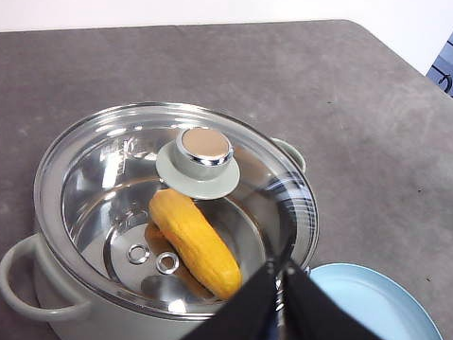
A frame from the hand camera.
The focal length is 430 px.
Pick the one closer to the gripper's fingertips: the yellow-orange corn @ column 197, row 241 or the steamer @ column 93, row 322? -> The steamer.
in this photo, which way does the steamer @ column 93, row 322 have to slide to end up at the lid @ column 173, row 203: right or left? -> Right.
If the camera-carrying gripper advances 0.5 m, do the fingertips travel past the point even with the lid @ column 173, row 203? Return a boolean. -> True
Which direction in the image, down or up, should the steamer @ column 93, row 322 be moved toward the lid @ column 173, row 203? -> Up.
